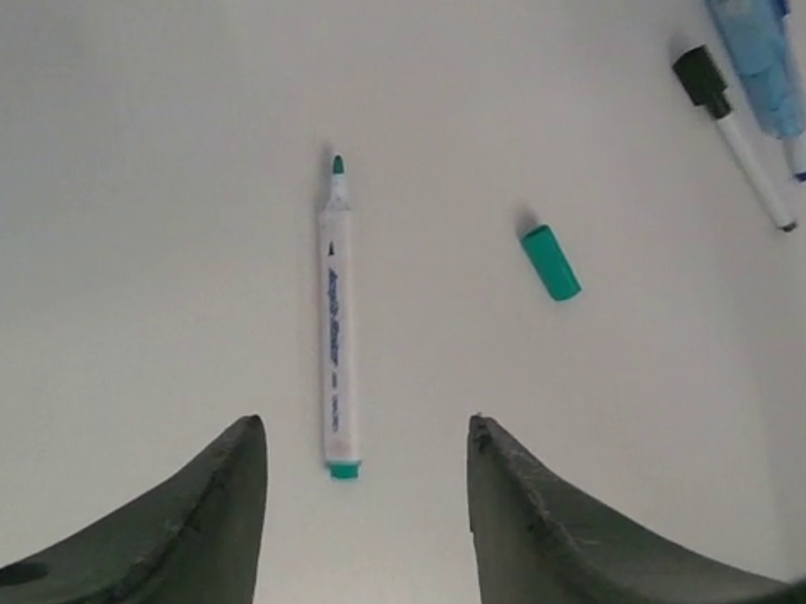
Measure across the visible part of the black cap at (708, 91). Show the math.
Physical size ≈ 3.5 cm
Edge pixels: (687, 53), (724, 118)
Size in the image = √((724 − 687)² + (118 − 53)²) = 75 px
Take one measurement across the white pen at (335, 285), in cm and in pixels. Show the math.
Physical size ≈ 10.6 cm
Edge pixels: (330, 177), (344, 479)
Size in the image = √((344 − 330)² + (479 − 177)²) = 302 px
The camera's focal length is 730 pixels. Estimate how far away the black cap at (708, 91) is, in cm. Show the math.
Distance = focal length × physical size / size in the image = 730 × 3.5 / 75 = 34.1 cm
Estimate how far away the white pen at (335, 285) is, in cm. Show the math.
Distance = focal length × physical size / size in the image = 730 × 10.6 / 302 = 25.6 cm
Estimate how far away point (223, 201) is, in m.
0.240
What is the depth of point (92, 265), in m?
0.222
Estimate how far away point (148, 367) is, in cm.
22.9
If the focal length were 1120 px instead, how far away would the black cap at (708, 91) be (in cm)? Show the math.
Distance = focal length × physical size / size in the image = 1120 × 3.5 / 75 = 52.3 cm
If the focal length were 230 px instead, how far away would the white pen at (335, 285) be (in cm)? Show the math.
Distance = focal length × physical size / size in the image = 230 × 10.6 / 302 = 8.1 cm
